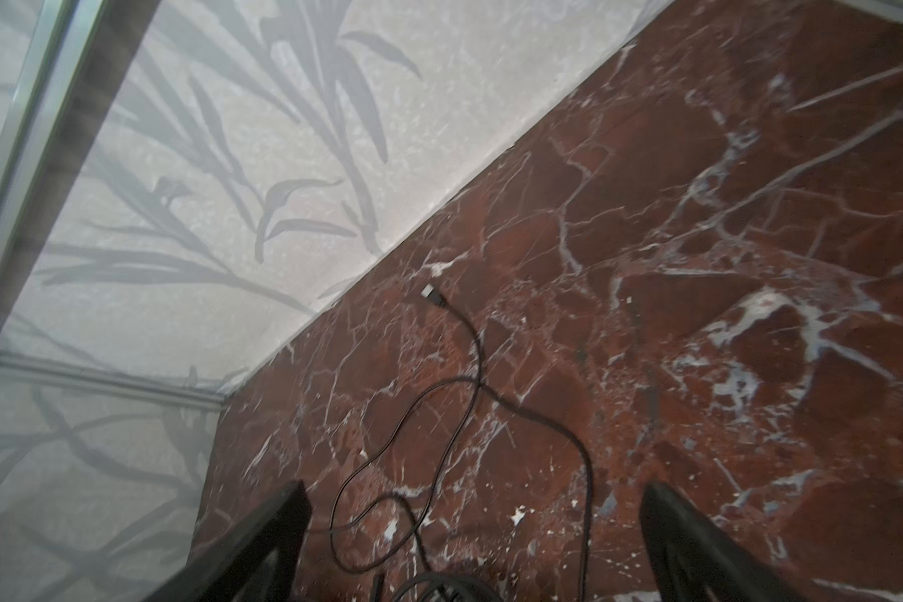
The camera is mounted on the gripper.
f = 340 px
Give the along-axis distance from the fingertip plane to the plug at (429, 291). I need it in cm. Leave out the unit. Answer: 35.5
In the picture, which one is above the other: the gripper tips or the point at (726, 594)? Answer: the gripper tips
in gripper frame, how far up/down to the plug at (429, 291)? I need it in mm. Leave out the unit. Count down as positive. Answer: 106
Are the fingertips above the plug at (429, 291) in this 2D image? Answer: no
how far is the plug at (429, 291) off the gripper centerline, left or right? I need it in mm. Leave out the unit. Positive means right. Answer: -49
